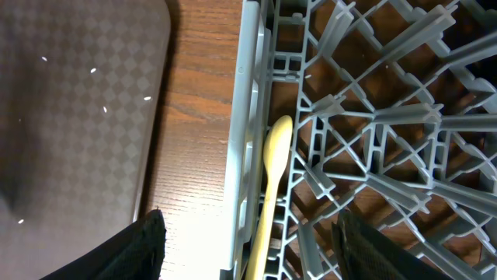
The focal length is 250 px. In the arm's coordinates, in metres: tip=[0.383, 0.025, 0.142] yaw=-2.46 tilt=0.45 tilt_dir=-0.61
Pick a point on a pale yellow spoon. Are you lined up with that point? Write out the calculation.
Pale yellow spoon: pixel (278, 139)
Where the gripper would land: (265, 179)
Gap right in the image ~ 0.011 m
Gap up in the image ~ 0.034 m
Image right, in the arm's axes = (cos(yaw), sin(yaw)) = (cos(-2.46), sin(-2.46)) = (-0.777, -0.630)
Image up, in the arm's axes = (-sin(yaw), cos(yaw)) = (0.630, -0.777)
Move = gap right * image right + gap up * image up = 0.011 * (-0.777, -0.630) + 0.034 * (0.630, -0.777) = (0.013, -0.033) m
Target = tip + move = (0.383, 0.025) + (0.013, -0.033) = (0.396, -0.008) m
Distance to move = sqrt(0.013**2 + (-0.033)**2) = 0.035 m
Lined up (within 0.02 m)? 0.035 >= 0.02, so no
